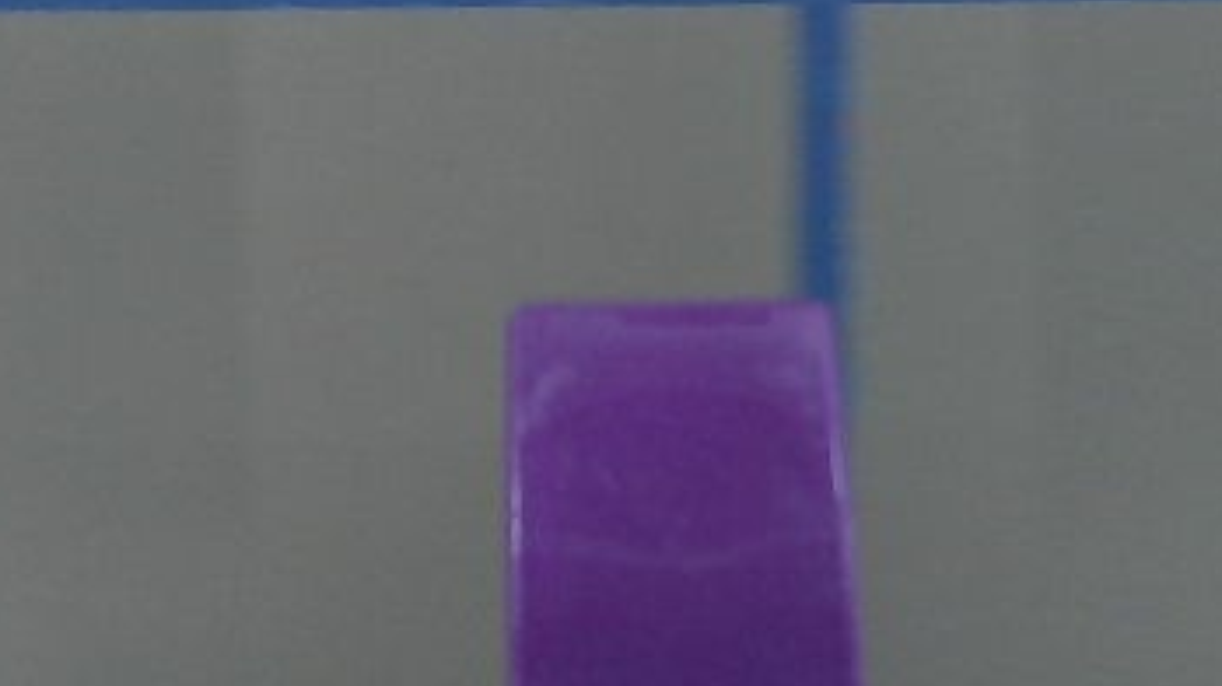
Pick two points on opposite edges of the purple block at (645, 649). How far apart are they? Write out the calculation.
Physical size ≈ 3.1 cm
Endpoints: (513, 650), (856, 648)
Size in the image = √((856 − 513)² + (650 − 648)²) = 343 px
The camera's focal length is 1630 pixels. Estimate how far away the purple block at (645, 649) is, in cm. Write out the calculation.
Depth = focal length × physical size ÷ size in the image = 1630 × 3.1 ÷ 343 = 14.7 cm
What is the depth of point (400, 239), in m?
0.287
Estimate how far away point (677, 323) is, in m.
0.158
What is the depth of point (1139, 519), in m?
0.291
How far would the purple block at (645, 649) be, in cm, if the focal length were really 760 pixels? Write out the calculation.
Depth = focal length × physical size ÷ size in the image = 760 × 3.1 ÷ 343 = 6.9 cm
